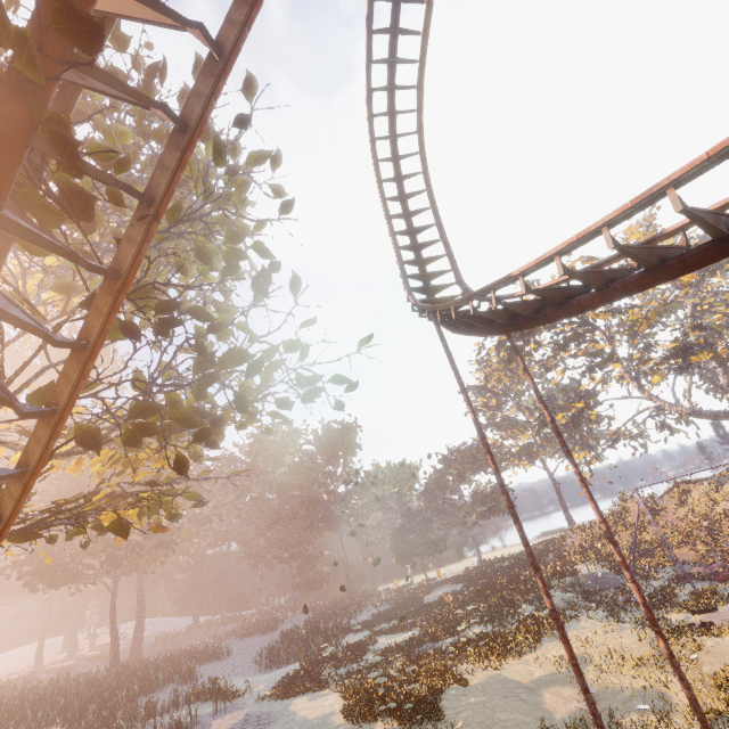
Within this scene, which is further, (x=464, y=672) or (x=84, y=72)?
(x=464, y=672)

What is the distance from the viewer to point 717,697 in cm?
1056

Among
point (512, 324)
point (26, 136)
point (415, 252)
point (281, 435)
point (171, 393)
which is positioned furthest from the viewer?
point (281, 435)

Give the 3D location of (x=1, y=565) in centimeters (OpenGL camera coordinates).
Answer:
(-5045, -2796, -5069)

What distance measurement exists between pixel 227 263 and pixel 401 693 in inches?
730

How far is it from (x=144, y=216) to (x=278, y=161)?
6561 millimetres

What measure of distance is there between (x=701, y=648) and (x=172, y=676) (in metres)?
37.3

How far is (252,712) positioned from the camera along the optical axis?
62.7ft

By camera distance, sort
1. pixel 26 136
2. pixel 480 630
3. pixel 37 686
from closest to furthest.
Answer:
pixel 26 136, pixel 480 630, pixel 37 686

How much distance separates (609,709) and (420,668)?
8.96 meters

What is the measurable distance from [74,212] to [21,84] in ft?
3.97

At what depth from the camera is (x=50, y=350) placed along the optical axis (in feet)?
149

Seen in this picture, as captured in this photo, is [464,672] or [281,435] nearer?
[464,672]

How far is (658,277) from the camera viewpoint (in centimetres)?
606

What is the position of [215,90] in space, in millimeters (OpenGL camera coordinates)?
(-1703, 3138, -4176)

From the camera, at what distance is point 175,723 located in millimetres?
18266

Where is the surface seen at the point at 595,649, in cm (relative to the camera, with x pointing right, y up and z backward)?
(976, -1208, -1543)

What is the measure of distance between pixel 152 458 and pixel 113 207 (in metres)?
10.6

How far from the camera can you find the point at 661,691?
11.7 meters

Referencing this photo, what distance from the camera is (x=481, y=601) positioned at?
29.9 metres

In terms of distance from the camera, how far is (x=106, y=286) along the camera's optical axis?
14.0 feet

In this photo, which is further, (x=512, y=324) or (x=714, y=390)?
(x=714, y=390)

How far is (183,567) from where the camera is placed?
70500 mm
